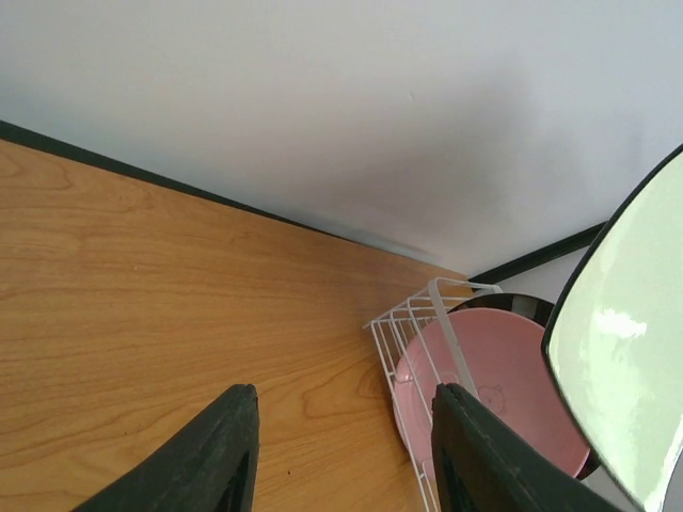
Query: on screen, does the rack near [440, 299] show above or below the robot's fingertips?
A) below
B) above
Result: B
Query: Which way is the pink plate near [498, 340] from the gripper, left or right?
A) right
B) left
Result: A
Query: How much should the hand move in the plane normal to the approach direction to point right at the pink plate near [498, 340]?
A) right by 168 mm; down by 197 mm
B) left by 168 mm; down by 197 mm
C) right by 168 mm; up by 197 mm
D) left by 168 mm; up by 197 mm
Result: A
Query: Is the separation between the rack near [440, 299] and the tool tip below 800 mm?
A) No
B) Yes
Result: B
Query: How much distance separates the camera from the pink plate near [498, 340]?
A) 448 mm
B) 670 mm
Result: A
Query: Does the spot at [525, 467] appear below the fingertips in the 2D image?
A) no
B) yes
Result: B
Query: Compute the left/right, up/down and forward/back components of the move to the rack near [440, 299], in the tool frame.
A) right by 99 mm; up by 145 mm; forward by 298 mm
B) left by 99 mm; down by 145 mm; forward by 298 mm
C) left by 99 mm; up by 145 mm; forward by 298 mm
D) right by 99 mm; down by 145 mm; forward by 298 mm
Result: D
